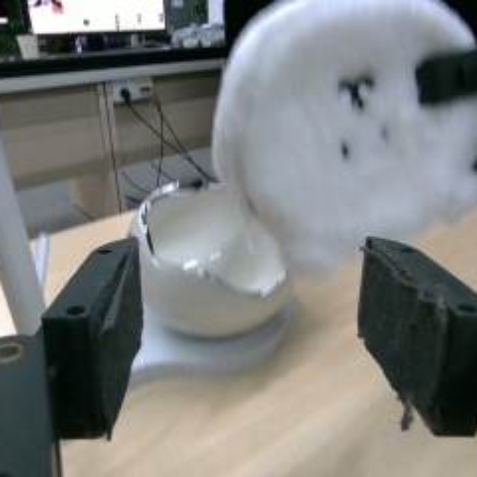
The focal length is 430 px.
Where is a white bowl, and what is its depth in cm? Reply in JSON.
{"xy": [217, 283], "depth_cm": 28.3}
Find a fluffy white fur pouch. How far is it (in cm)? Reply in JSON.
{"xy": [342, 159], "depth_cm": 20.2}
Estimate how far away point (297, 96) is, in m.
0.184
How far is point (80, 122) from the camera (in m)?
1.469
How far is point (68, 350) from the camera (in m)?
0.070
